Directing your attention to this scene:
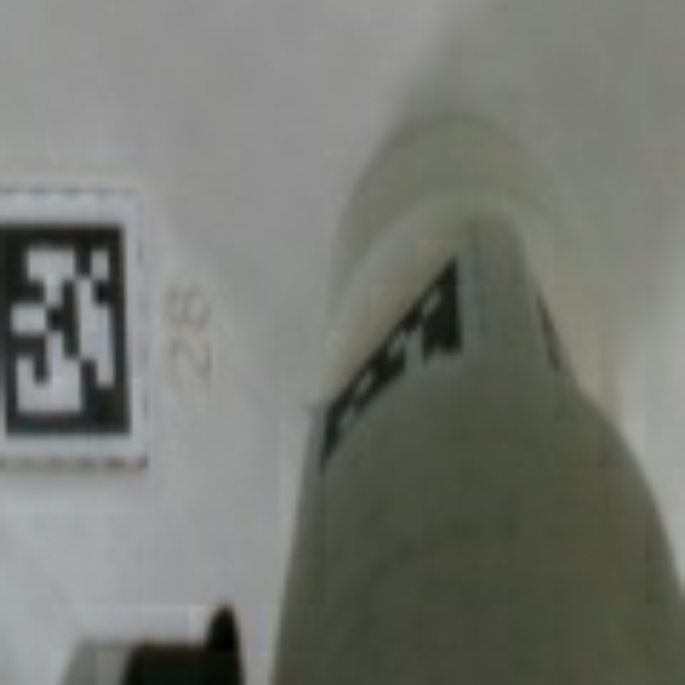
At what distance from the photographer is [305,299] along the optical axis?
0.146 m

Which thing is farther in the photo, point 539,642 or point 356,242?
point 356,242

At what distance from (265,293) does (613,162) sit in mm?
57

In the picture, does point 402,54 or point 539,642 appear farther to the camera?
point 402,54

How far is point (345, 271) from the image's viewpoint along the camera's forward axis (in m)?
0.140

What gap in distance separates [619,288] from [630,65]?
2.1 centimetres

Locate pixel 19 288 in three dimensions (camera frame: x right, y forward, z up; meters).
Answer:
(-0.050, 0.148, 0.005)

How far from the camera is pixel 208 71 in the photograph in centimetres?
14.0

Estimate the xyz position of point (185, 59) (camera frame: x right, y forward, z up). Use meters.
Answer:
(-0.024, 0.140, 0.024)

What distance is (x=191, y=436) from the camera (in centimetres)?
15.1

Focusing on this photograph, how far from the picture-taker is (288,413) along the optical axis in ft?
0.493

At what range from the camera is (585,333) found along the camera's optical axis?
0.146 meters

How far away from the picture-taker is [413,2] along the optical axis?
137mm

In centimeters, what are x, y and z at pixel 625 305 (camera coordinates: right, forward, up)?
(4.6, 14.5, 0.3)

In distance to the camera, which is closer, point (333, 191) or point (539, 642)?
point (539, 642)

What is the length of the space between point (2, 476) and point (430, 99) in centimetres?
7.7

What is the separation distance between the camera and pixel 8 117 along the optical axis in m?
0.143

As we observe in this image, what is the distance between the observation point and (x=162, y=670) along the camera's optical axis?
3.27 inches

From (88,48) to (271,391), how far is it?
41 mm

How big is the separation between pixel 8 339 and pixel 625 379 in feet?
0.327
